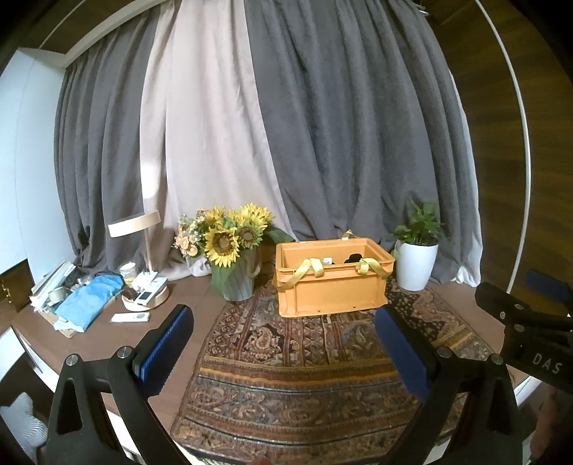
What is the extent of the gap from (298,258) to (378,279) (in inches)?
9.95

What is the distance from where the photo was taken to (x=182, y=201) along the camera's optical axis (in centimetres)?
67.9

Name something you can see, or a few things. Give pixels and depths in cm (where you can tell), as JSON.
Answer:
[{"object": "lamp", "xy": [134, 222], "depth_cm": 50.5}, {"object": "white potted plant", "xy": [417, 265], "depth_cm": 56.5}, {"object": "sunflower vase", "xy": [235, 279]}, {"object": "patterned rug", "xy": [304, 361], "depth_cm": 39.9}, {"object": "orange crate", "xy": [331, 292], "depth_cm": 52.5}, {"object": "blue cloth", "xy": [90, 302]}]

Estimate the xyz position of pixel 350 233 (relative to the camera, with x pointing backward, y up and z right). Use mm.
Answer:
(-660, 31, 207)

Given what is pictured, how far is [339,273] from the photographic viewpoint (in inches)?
19.84

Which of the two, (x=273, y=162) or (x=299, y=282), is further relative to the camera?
(x=273, y=162)

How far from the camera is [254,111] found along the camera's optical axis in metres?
0.648

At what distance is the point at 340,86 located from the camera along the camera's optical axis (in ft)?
1.879

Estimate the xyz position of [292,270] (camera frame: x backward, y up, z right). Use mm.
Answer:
(-491, -62, 20)

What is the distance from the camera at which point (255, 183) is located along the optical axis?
66.8cm

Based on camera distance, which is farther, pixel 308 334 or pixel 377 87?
pixel 377 87

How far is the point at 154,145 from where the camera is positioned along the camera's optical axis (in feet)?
2.058

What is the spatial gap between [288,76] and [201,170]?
411 mm

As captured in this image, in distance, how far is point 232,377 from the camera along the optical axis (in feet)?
1.185

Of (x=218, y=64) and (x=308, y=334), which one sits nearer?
(x=308, y=334)

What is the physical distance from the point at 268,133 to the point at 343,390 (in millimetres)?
747

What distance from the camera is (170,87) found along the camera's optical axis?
542 mm

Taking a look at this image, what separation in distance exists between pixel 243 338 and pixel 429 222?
1.900ft
